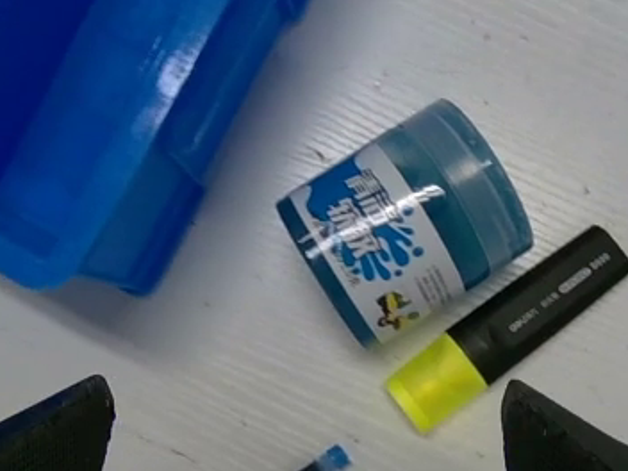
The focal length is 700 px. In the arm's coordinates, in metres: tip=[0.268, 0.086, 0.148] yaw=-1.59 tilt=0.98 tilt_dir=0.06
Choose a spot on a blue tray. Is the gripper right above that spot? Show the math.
Blue tray: at (18, 61)
Spot straight below the gripper: (356, 386)
Gap right in the image: about -0.133 m
Gap up in the image: about 0.128 m
Image right, in the arm's axes = (cos(yaw), sin(yaw)) = (cos(-1.59), sin(-1.59)) = (-0.019, -1.000)
Image up, in the arm's axes = (-sin(yaw), cos(yaw)) = (1.000, -0.019)
Move = gap right * image right + gap up * image up = -0.133 * (-0.019, -1.000) + 0.128 * (1.000, -0.019) = (0.131, 0.131) m
Target = tip + move = (0.268, 0.086) + (0.131, 0.131) = (0.399, 0.217) m
Length of the move = sqrt(0.131^2 + 0.131^2) = 0.185 m
Lined up (within 0.02 m)? 0.185 >= 0.02, so no
